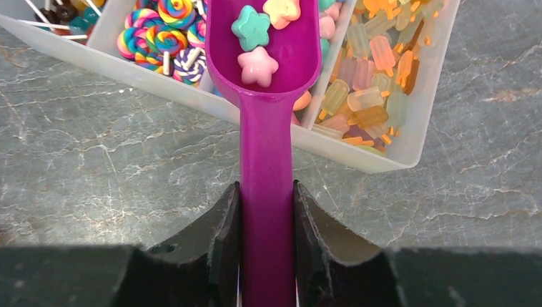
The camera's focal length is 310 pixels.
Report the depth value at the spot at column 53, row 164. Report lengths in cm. about 22.5 cm
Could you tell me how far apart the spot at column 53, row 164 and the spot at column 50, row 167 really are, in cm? about 0.3 cm
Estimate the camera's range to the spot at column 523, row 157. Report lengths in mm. about 266 mm
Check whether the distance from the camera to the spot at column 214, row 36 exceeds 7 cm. yes
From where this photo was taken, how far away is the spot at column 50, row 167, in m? about 0.225 m
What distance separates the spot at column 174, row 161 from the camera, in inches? about 9.2 in
